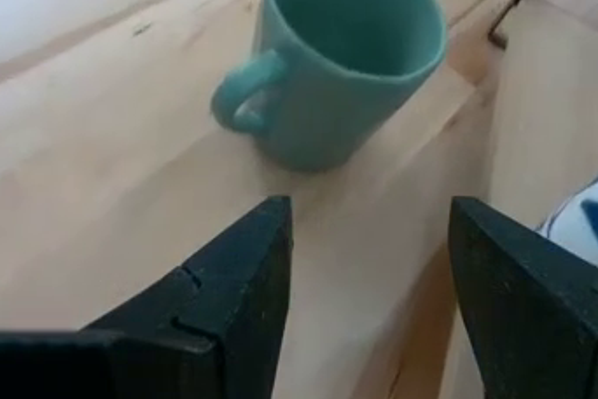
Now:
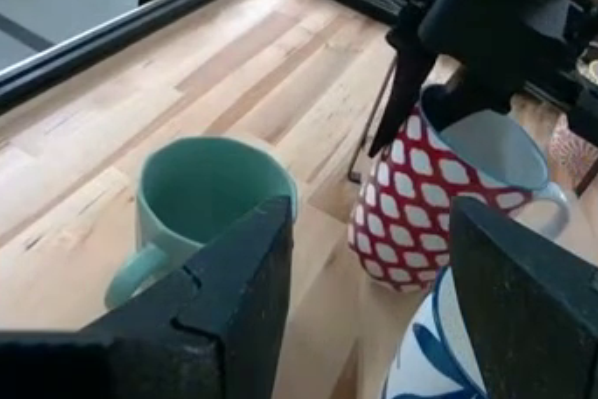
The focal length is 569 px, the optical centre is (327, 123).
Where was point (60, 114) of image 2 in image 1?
out of view
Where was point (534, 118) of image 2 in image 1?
out of view
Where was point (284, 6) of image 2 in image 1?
out of view
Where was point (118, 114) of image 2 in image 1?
out of view
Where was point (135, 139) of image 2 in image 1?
out of view
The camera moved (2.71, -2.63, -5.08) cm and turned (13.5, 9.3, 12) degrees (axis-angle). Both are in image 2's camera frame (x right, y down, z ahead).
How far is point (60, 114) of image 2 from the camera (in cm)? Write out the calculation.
Match in image 1: out of view, so can't triangulate
Depth ≈ 46.3 cm
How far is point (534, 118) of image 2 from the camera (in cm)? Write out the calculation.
Match in image 1: out of view, so can't triangulate
Depth ≈ 68.8 cm
